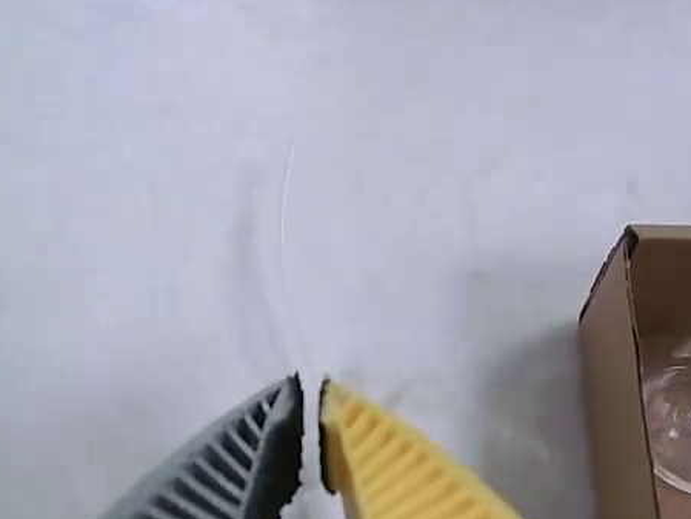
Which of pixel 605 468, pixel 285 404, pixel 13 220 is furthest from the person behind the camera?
pixel 13 220

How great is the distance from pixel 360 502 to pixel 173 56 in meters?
0.208

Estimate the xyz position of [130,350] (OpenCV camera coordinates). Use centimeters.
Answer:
(-6.3, 2.7, 20.5)

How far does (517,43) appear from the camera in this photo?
0.268 metres

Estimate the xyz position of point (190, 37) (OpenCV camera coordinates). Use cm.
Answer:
(-5.9, -8.3, 26.9)

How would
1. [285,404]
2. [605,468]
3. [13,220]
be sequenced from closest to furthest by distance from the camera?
[285,404], [605,468], [13,220]

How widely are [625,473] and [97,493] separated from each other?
0.135 metres

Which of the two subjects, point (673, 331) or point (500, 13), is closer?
point (673, 331)

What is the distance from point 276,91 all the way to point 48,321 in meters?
0.112

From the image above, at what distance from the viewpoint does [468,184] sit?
0.772 feet

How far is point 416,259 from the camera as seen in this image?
0.220 meters

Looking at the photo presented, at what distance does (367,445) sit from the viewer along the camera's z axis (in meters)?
0.115

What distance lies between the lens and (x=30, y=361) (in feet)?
0.667

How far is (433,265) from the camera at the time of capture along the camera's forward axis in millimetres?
219

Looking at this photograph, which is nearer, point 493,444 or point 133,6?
point 493,444

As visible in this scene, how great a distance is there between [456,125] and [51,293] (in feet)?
0.477

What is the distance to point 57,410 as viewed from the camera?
196 mm

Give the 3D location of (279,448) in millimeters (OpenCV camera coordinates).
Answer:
(-11, 32, 115)

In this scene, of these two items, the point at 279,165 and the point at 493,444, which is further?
the point at 279,165

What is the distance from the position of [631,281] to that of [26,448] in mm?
171

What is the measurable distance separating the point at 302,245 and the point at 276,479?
4.71 inches

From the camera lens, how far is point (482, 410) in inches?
7.68

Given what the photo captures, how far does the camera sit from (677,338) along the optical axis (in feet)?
0.673
